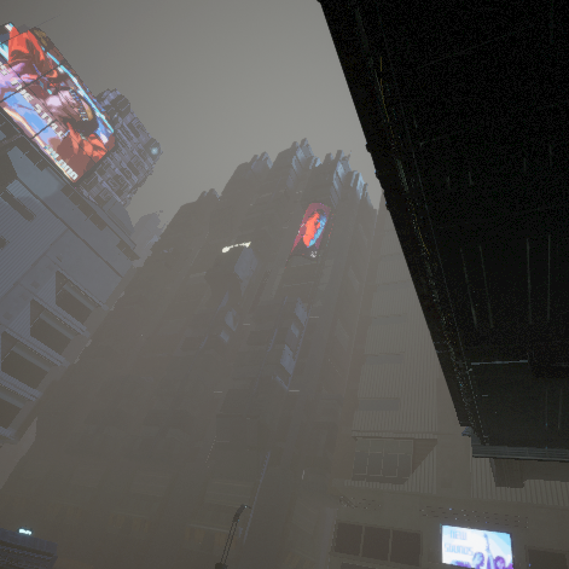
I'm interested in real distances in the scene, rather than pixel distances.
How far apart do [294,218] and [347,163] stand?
16.3 m

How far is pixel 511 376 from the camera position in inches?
408

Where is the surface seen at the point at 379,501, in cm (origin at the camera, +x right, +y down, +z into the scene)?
(965, 2191, 3644)

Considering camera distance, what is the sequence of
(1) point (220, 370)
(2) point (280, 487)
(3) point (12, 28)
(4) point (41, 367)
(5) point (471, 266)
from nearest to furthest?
(5) point (471, 266)
(2) point (280, 487)
(1) point (220, 370)
(4) point (41, 367)
(3) point (12, 28)

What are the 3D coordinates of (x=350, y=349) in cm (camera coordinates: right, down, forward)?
(1078, 1053, 6013)

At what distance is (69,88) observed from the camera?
71.9 meters

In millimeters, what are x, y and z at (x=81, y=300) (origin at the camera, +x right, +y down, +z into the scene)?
(-33169, 2963, 67679)

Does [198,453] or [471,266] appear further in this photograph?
[198,453]

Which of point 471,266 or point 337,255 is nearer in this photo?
point 471,266

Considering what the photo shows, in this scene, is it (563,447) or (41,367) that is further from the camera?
(41,367)

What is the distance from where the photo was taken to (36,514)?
175 feet

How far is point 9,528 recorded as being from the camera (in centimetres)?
5385

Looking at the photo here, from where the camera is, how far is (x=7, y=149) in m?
63.2

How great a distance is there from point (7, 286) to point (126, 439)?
2700 centimetres

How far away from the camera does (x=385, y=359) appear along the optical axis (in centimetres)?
4490

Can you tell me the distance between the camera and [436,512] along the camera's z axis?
3340 cm

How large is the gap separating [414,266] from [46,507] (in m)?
64.2

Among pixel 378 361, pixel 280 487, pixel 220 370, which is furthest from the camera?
pixel 220 370

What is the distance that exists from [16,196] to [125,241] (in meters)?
17.6

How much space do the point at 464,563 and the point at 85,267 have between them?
220ft

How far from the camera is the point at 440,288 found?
342 inches

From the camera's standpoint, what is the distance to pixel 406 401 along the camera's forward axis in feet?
130

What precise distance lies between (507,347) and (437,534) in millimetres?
28879
